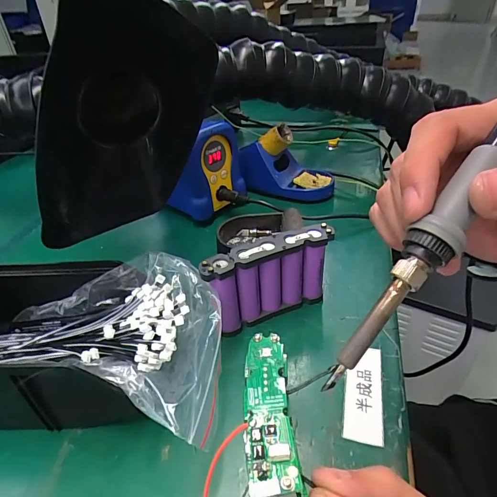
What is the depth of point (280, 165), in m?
0.474
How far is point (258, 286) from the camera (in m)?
0.306
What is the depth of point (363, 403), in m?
0.265
